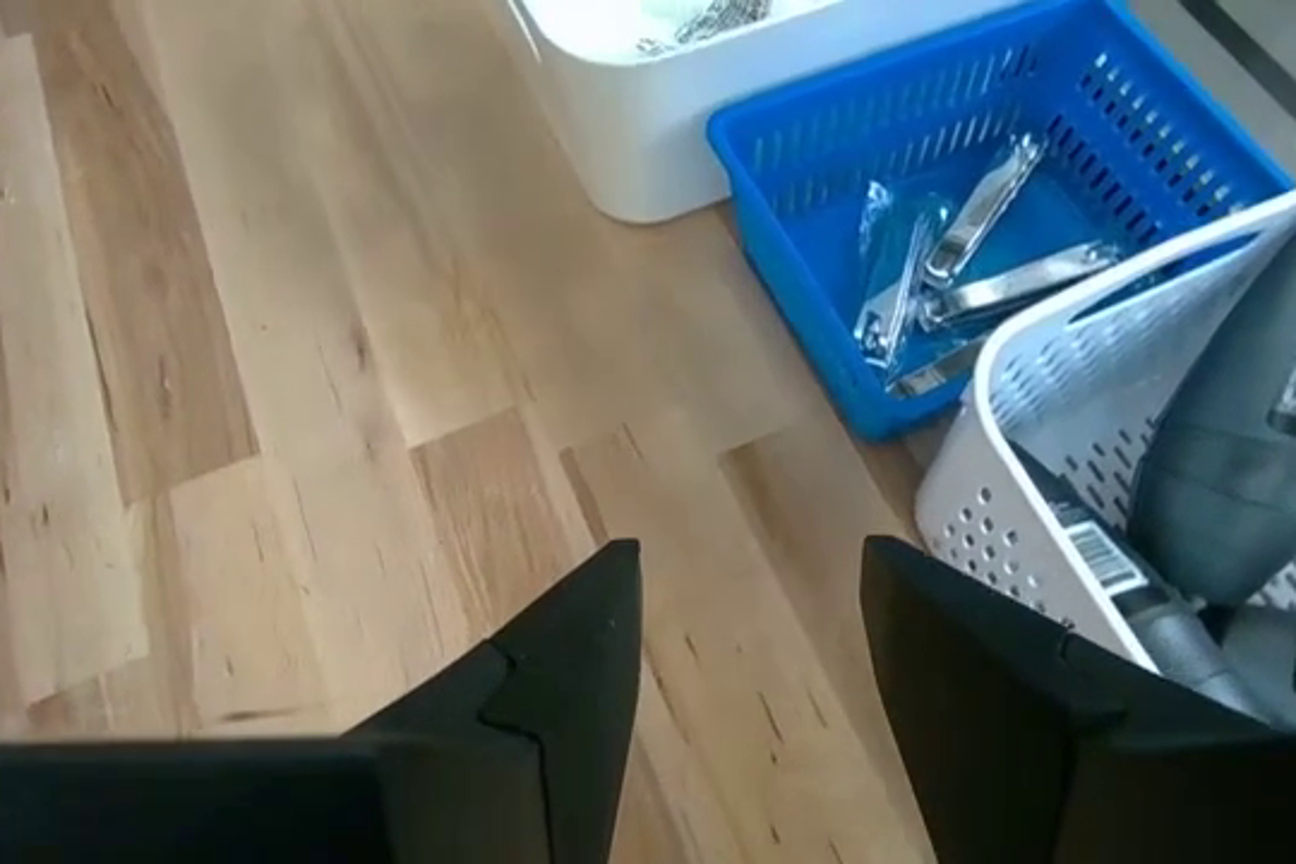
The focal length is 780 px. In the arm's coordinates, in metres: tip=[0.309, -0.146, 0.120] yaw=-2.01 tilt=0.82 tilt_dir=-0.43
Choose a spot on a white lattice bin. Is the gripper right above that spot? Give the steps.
White lattice bin: pixel (1035, 433)
Going straight down, the gripper lands at: (730, 692)
Gap right in the picture ≈ 0.098 m
Gap up in the picture ≈ 0.078 m
Picture right, in the arm's axes = (cos(yaw), sin(yaw)) = (cos(-2.01), sin(-2.01)) = (-0.425, -0.905)
Picture up, in the arm's axes = (-sin(yaw), cos(yaw)) = (0.905, -0.425)
Move = gap right × picture right + gap up × picture up = 0.098 × (-0.425, -0.905) + 0.078 × (0.905, -0.425) = (0.029, -0.122) m
New position = tip + move = (0.309, -0.146) + (0.029, -0.122) = (0.338, -0.268) m
Distance to move = √(0.029² + (-0.122)²) = 0.125 m
Lined up (within 0.02 m)? 0.125 ≥ 0.02, so no
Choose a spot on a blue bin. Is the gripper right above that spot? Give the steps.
Blue bin: pixel (819, 166)
Going straight down, the gripper lands at: (730, 692)
Gap right in the picture ≈ 0.032 m
Gap up in the picture ≈ 0.172 m
Picture right, in the arm's axes = (cos(yaw), sin(yaw)) = (cos(-2.01), sin(-2.01)) = (-0.425, -0.905)
Picture up, in the arm's axes = (-sin(yaw), cos(yaw)) = (0.905, -0.425)
Move = gap right × picture right + gap up × picture up = 0.032 × (-0.425, -0.905) + 0.172 × (0.905, -0.425) = (0.142, -0.102) m
New position = tip + move = (0.309, -0.146) + (0.142, -0.102) = (0.451, -0.248) m
Distance to move = √(0.142² + (-0.102)²) = 0.175 m
Lined up (within 0.02 m)? 0.175 ≥ 0.02, so no
